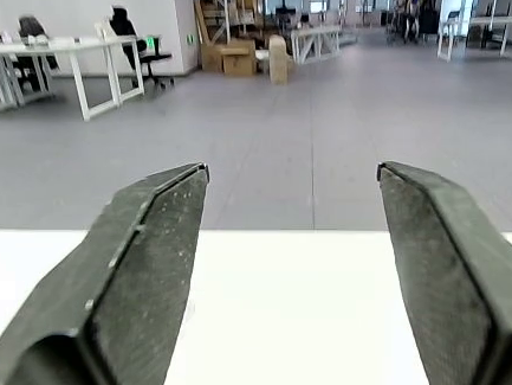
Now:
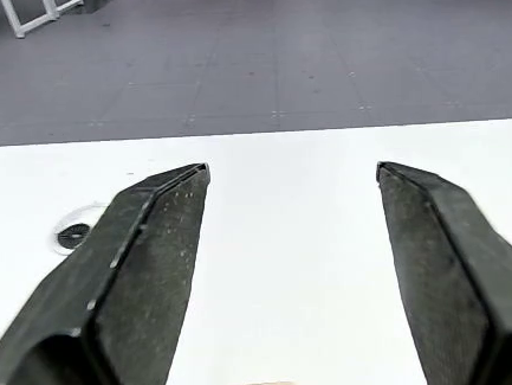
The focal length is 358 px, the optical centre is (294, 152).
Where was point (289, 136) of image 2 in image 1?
[332, 240]
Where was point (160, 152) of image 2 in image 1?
[219, 248]
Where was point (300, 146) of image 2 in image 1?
[343, 250]
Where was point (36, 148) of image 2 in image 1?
hidden
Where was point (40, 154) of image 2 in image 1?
hidden
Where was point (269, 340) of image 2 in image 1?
out of view
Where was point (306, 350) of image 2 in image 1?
out of view
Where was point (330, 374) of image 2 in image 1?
out of view
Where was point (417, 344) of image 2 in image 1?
on the gripper
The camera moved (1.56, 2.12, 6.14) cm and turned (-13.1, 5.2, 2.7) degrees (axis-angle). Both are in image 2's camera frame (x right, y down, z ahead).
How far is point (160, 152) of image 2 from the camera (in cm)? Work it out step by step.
Same point in image 1: (219, 248)
Lens distortion: small
With the camera's turn undone = (219, 248) rotated by (13.1, -5.2, -2.7) degrees = (190, 169)
Shift in x = 190 − 160 = 30 px
Pixels from centre = 190 − 294 = -104 px
Depth = (focal length × move right − pixels from centre × move ahead) ÷ shift = (358 × 1.56 − (-104) × 6.14) ÷ 30 = (558.48 − (-638.56)) ÷ 30 = 1197.04 ÷ 30 = 39.9 cm
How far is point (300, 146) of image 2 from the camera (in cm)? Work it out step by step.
Same point in image 1: (343, 250)
Lens distortion: small
With the camera's turn undone = (343, 250) rotated by (13.1, -5.2, -2.7) degrees = (311, 164)
Shift in y = 164 − 146 = 18 px
Pixels from centre = 164 − 152 = 12 px
Depth = (focal length × move down − pixels from centre × move ahead) ÷ shift = (358 × 2.12 − 12 × 6.14) ÷ 18 = (758.96 − 73.68) ÷ 18 = 685.28 ÷ 18 = 38.1 cm
